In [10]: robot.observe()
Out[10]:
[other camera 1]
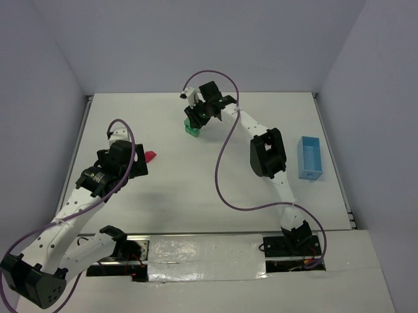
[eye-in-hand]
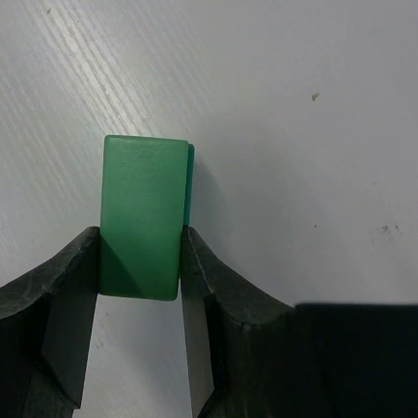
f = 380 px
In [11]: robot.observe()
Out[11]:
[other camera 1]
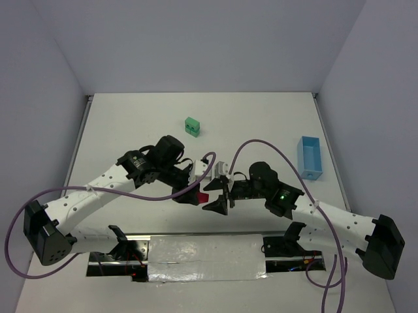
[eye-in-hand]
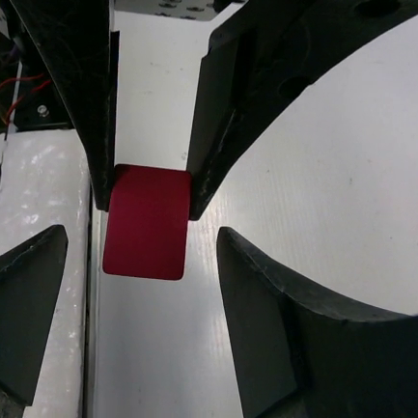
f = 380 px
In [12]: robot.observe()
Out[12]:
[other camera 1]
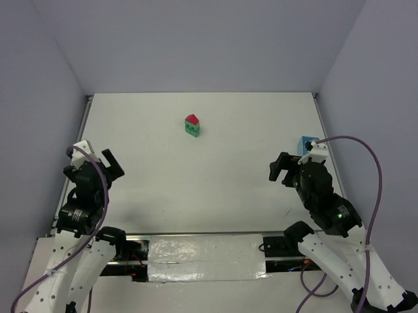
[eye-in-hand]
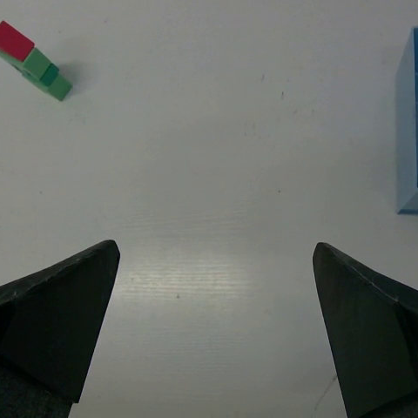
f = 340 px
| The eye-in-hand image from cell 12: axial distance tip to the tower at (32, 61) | 13.4 inches |
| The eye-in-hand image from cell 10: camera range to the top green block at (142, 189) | 5.3 inches |
